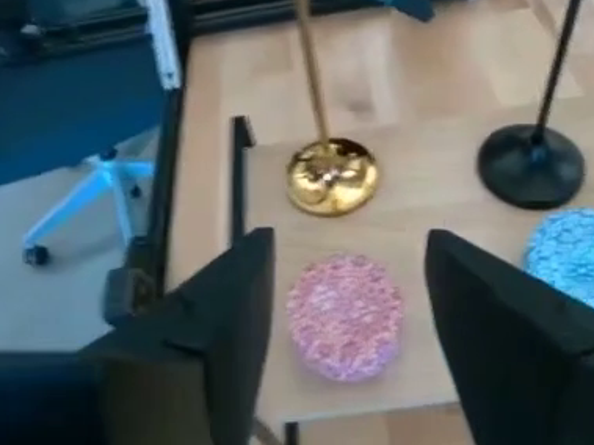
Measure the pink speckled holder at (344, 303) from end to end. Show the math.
Actual size ≈ 6.5 cm
Edges: (344, 254), (344, 381)
Apparent size = 381 − 254 = 127 px
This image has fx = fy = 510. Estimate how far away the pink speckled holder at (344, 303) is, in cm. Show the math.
Depth = focal length × actual size ÷ apparent size = 510 × 6.5 ÷ 127 = 26.1 cm
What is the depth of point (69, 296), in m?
1.419
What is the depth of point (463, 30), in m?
0.672
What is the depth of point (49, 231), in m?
1.514
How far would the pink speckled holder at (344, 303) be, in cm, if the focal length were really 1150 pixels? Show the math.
Depth = focal length × actual size ÷ apparent size = 1150 × 6.5 ÷ 127 = 58.9 cm
